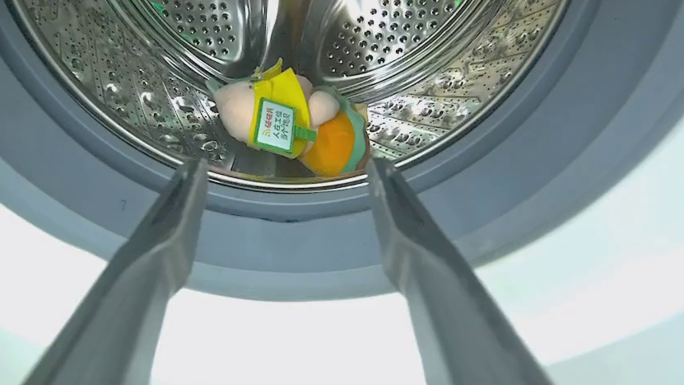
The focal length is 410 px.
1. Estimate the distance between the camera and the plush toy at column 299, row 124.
39.2 cm
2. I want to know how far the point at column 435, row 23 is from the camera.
50.0 cm
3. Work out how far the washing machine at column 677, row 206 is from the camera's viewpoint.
21.0 cm
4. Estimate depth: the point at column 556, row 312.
25.6 cm
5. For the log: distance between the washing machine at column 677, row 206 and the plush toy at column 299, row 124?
28.4 cm
